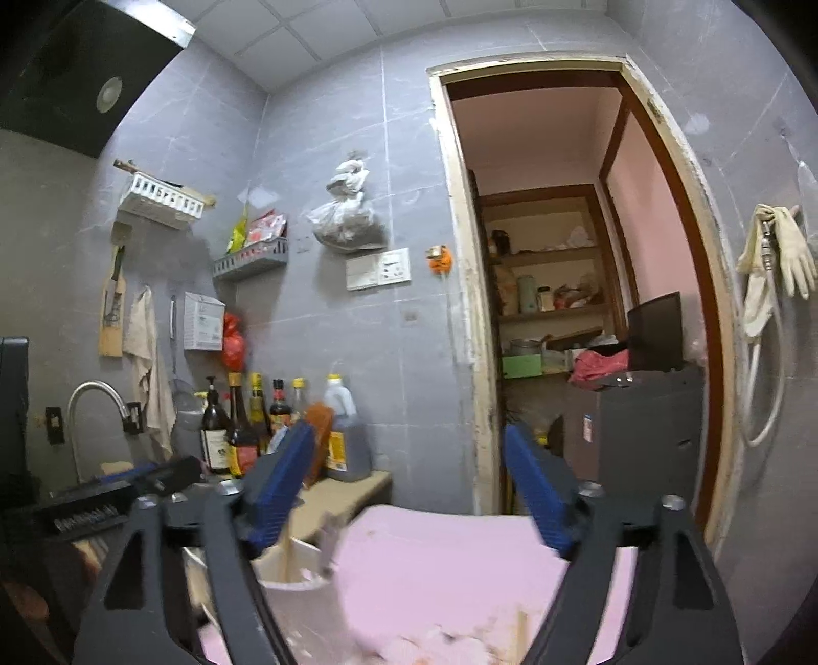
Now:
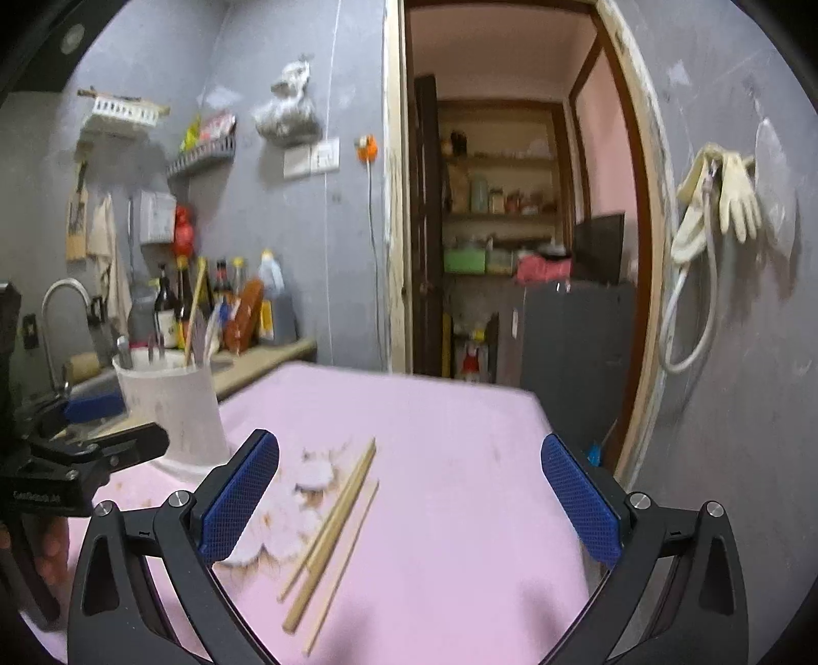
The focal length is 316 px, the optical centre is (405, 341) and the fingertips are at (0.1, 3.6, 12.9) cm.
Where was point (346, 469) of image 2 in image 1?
[504, 645]
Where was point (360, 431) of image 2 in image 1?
[499, 599]
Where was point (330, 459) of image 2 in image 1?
[480, 638]
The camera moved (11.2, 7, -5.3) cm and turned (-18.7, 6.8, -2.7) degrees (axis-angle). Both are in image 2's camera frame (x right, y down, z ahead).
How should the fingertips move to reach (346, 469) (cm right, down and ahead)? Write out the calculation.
Match in image 1: (504, 645)
Lens distortion: too large to triangulate
Depth by eye ≈ 30.6 cm
Right of the camera ≈ -6.2 cm
Down from the camera ≈ 13.3 cm
Offset = (right, down, depth) − fingertips = (-6.2, 13.3, 30.6) − (0.1, 3.6, 12.9) = (-6.3, 9.7, 17.7) cm
Would the fingertips close on that exact spot? no
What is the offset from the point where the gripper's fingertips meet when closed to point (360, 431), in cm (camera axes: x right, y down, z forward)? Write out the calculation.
Match in image 1: (499, 599)
Lens distortion: too large to triangulate
Depth by eye ≈ 38.0 cm
Right of the camera ≈ -5.7 cm
Down from the camera ≈ 11.2 cm
Offset = (right, down, depth) − fingertips = (-5.7, 11.2, 38.0) − (0.1, 3.6, 12.9) = (-5.8, 7.6, 25.1) cm
Would the fingertips close on that exact spot? no
